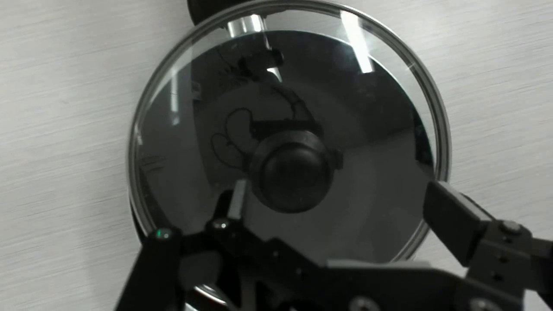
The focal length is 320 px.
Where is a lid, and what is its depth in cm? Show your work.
Pixel: (281, 74)
Endpoints: (140, 100), (450, 155)
Size in pixels = √((450 − 140)² + (155 − 100)²) = 315 px
Actual size ≈ 24.1 cm
Distance = focal length × actual size / size in pixels = 320 × 24.1 / 315 = 24.5 cm
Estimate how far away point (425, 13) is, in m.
0.372
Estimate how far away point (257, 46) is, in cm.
24.4
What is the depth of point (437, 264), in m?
0.371
